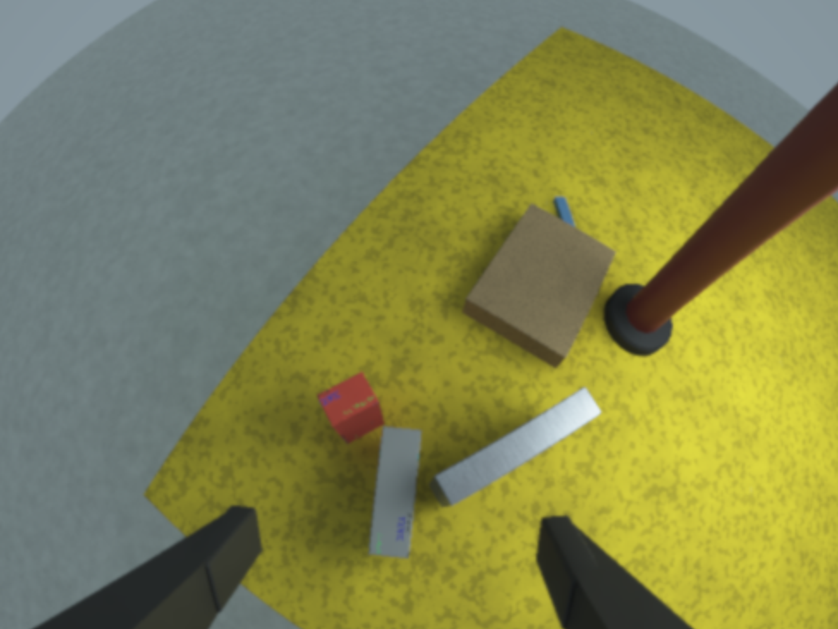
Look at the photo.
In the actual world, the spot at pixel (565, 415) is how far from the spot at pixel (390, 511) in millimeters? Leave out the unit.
161
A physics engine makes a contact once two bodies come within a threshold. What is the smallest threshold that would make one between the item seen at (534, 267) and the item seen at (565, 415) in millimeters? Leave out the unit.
52
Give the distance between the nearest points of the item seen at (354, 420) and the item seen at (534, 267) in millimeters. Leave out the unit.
139
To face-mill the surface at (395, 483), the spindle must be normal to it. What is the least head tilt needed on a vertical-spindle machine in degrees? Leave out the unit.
0
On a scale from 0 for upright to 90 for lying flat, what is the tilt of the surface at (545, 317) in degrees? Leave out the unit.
90
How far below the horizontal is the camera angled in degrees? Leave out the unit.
63
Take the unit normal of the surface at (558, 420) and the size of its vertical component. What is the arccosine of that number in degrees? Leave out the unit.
0
